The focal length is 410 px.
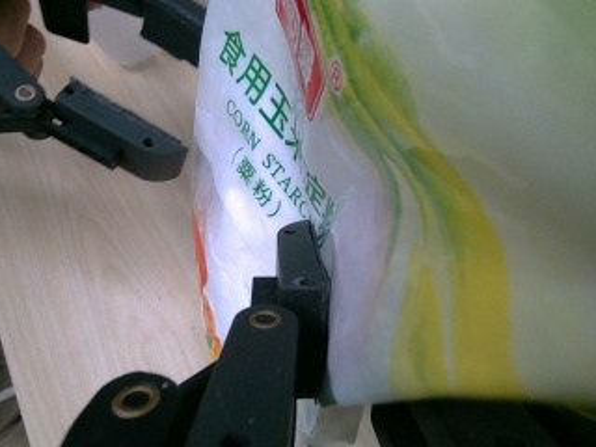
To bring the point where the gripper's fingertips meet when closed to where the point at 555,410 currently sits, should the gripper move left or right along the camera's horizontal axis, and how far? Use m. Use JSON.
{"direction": "right", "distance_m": 0.033}

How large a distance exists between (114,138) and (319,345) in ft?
0.29

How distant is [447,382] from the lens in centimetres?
5.8

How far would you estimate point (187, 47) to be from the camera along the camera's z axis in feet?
0.50

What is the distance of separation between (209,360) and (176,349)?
1.9 cm

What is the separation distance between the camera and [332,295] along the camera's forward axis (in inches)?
3.20

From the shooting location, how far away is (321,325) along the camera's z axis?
0.08m

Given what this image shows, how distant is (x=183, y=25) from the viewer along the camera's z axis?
14.6 centimetres

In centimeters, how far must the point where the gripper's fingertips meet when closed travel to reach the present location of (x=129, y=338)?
13.5

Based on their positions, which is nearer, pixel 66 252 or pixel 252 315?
pixel 252 315

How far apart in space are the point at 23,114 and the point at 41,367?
14.8cm

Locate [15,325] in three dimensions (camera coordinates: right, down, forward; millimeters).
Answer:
(-157, 57, 214)

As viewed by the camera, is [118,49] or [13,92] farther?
[118,49]

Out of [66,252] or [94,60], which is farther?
[94,60]

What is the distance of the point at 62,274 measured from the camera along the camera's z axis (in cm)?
22.4

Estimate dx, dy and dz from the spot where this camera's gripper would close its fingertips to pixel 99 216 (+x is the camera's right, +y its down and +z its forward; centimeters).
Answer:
(-12.2, -1.3, 12.5)

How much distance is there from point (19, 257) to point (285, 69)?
0.723ft

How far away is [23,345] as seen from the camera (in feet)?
0.68

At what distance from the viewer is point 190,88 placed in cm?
27.1

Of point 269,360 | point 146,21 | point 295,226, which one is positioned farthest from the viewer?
point 146,21

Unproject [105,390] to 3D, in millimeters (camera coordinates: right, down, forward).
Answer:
(-28, 24, 56)

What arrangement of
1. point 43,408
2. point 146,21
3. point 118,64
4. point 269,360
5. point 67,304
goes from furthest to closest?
point 118,64
point 67,304
point 43,408
point 146,21
point 269,360

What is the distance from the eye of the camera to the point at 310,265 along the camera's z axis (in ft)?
0.28

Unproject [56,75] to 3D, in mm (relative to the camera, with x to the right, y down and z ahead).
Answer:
(-188, -116, 303)

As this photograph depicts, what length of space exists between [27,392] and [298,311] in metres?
0.20

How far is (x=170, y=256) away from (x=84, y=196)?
0.08 m

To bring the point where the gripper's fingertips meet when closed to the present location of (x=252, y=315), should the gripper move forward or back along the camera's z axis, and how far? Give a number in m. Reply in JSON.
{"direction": "back", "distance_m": 0.041}
